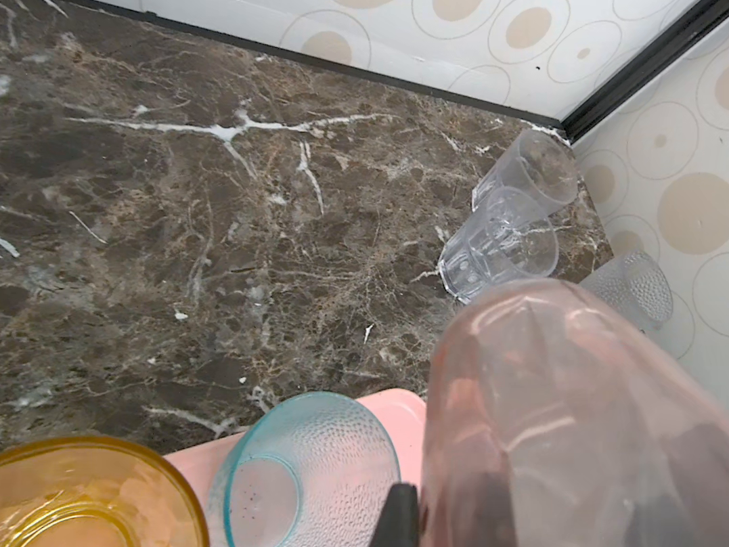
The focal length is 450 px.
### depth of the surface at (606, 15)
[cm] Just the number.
51.9

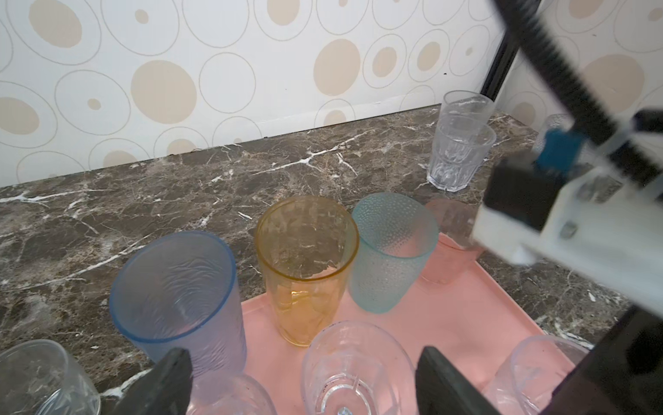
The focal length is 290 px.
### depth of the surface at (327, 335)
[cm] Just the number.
23.7

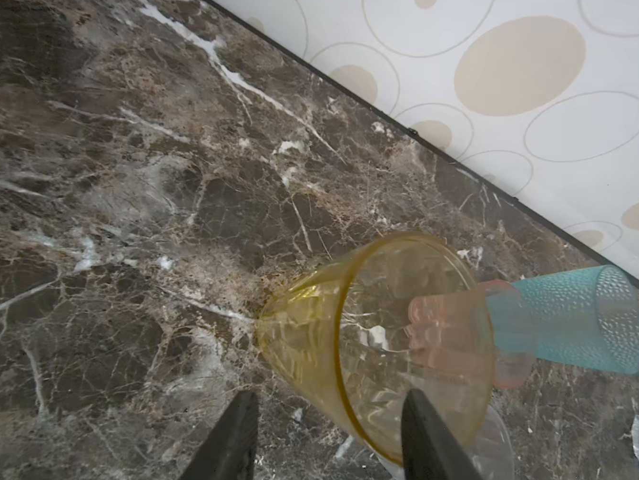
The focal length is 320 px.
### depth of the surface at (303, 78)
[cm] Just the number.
29.7

